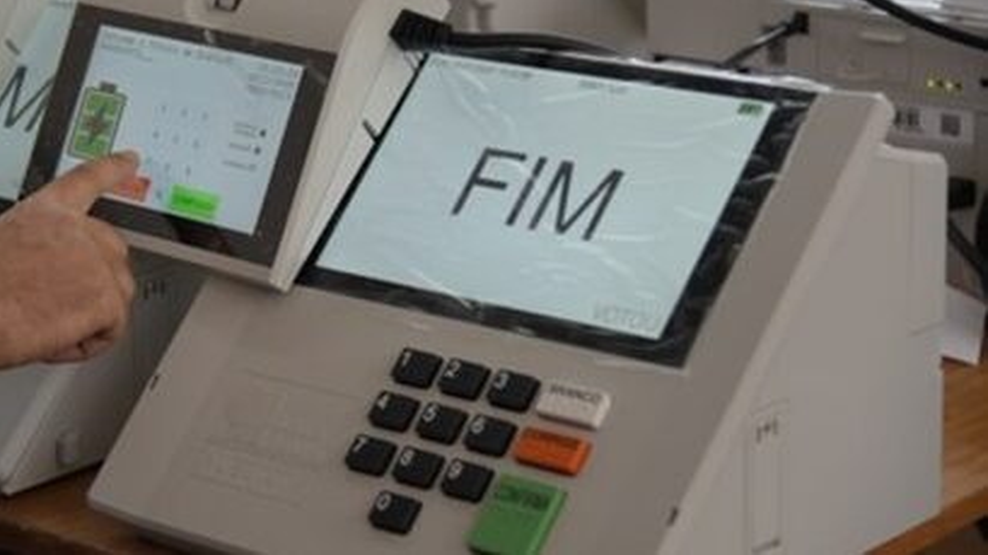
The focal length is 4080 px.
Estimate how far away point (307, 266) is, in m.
2.12
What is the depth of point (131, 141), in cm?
218.1
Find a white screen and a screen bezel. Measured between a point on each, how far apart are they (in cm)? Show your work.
White screen: pixel (547, 191), depth ≈ 207.3 cm
Screen bezel: pixel (704, 269), depth ≈ 200.3 cm
Difference in the image plane ≈ 8.0 cm
Depth difference = 207.3 − 200.3 = 7.0 cm
Straight-line distance = √(difference in the image plane² + depth difference²) = √(8.0² + 7.0²) = 10.6 cm
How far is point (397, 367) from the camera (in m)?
2.05
